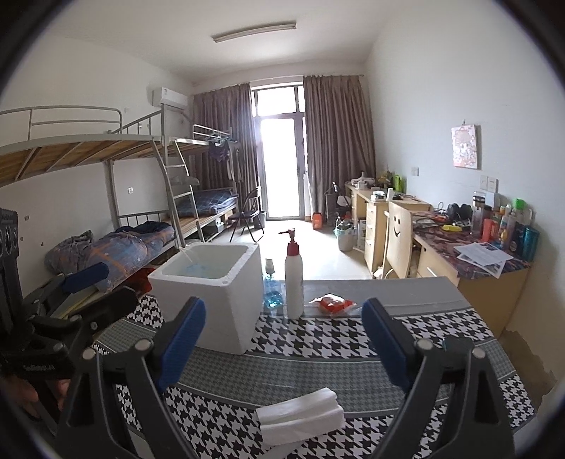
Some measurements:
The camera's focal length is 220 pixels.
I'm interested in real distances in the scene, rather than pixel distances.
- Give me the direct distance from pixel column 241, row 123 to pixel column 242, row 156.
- 62 centimetres
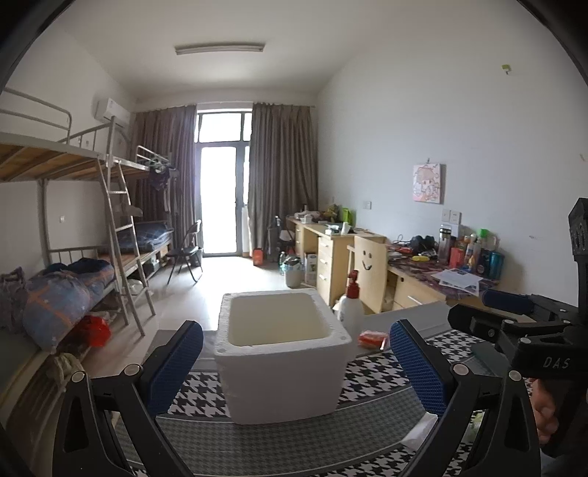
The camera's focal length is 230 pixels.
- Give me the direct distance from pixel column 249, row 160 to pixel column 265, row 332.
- 346 centimetres
